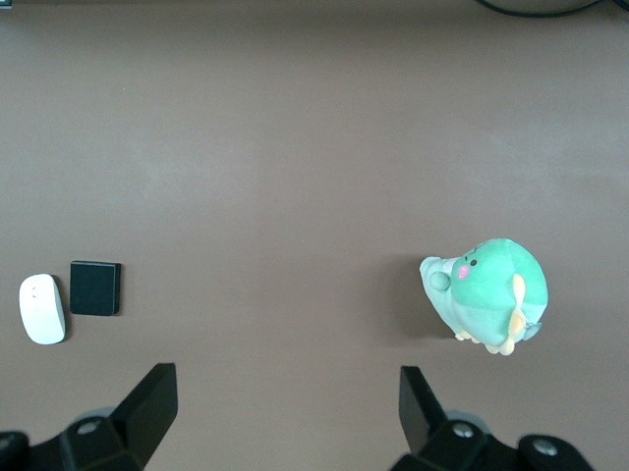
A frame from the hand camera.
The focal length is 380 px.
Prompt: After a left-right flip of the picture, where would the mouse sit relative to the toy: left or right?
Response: right

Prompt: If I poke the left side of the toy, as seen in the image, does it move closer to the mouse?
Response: no

